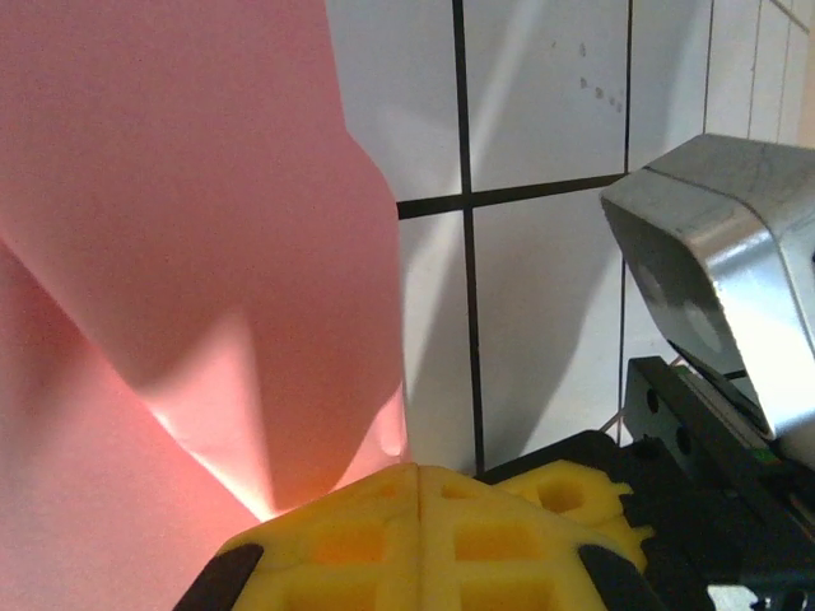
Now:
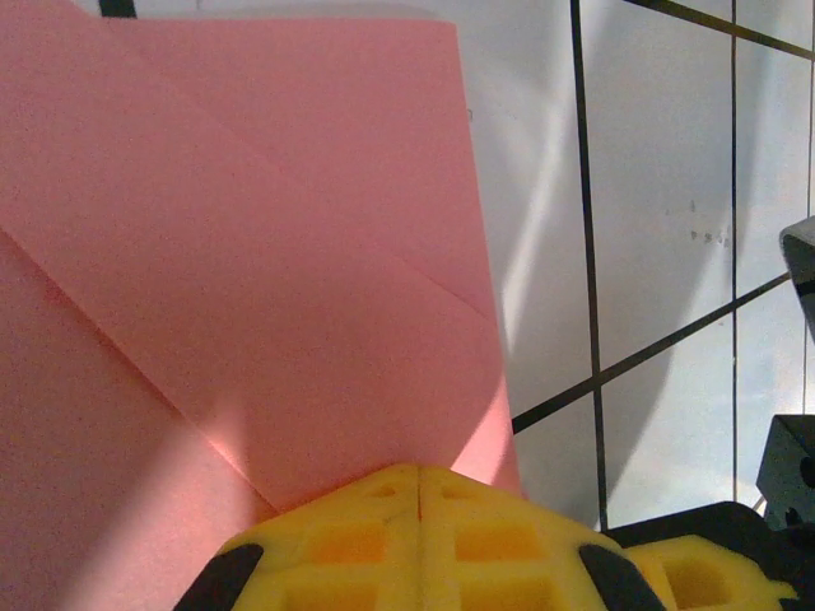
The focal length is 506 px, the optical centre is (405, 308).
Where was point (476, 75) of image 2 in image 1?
out of view
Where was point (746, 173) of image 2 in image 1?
[642, 41]
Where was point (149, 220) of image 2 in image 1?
out of view
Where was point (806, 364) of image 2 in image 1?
hidden
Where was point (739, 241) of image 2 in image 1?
[632, 110]
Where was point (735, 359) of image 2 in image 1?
hidden
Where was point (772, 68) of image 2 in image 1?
out of view
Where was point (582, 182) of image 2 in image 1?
out of view
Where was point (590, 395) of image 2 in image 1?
[461, 213]
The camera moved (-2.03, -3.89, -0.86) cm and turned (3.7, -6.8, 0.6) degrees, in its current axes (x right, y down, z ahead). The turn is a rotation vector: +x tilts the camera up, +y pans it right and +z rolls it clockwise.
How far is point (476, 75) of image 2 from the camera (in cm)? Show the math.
Same point in image 1: out of view, so can't triangulate
Estimated depth ~ 9.9 cm
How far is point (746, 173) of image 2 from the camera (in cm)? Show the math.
Same point in image 1: (642, 41)
Lens distortion: small
Without the rotation = (642, 41) rotated by (-3.7, 6.8, -0.6) degrees = (708, 63)
Parallax in y = 63 - 173 = -110 px
Pixels from centre = 63 - 308 = -245 px
Depth = (focal length * move down - pixels from centre * move ahead) / parallax = (506 * (-3.89) - (-245) * (-0.86)) / (-110) = (-1968.34 - 210.7) / (-110) = -2179.04 / (-110) = 19.8 cm
